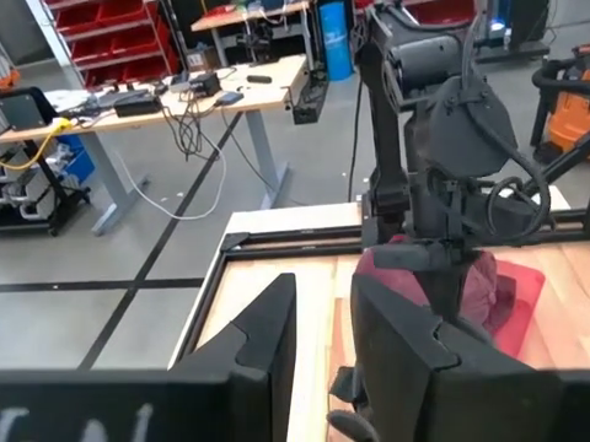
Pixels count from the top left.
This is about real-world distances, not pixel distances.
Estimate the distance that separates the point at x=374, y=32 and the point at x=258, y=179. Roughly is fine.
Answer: 2.5 metres
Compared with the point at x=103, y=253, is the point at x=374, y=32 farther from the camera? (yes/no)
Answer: No
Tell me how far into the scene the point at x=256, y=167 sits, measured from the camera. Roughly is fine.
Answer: 3.1 metres
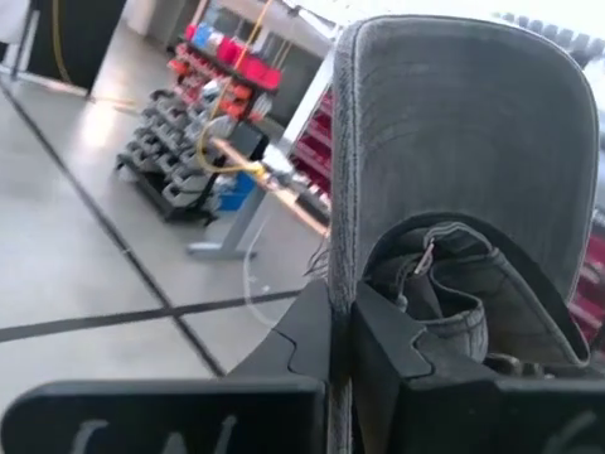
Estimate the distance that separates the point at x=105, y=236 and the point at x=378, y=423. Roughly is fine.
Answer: 2.9 metres
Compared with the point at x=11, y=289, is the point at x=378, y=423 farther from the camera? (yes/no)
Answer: No
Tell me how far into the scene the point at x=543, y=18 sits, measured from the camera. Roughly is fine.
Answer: 3.7 metres
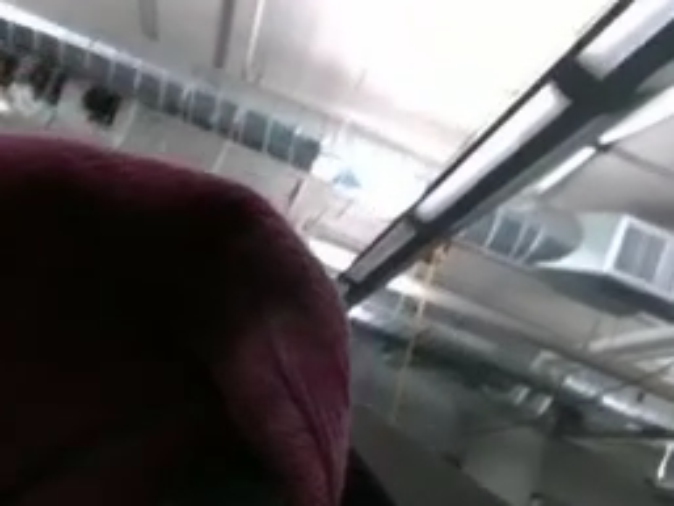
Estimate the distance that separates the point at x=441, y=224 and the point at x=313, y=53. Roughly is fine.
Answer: 1.2 metres
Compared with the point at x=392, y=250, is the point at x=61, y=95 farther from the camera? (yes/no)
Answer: Yes
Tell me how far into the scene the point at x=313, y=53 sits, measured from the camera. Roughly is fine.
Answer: 3.8 metres
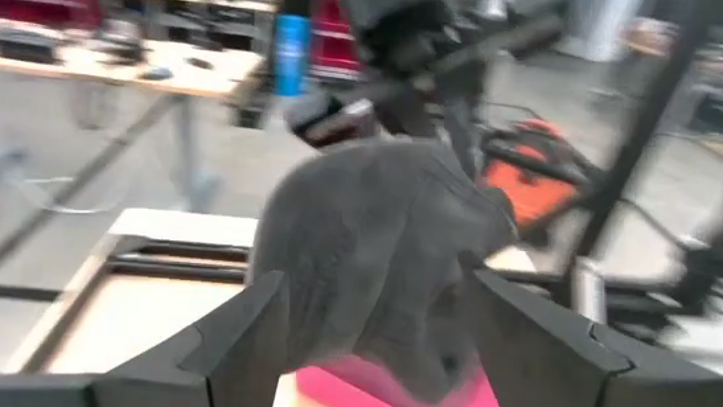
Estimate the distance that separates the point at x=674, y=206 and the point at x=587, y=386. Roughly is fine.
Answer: 4.0 metres
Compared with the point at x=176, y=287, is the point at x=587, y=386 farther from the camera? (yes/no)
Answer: No
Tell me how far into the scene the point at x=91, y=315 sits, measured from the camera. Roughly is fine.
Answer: 0.6 metres
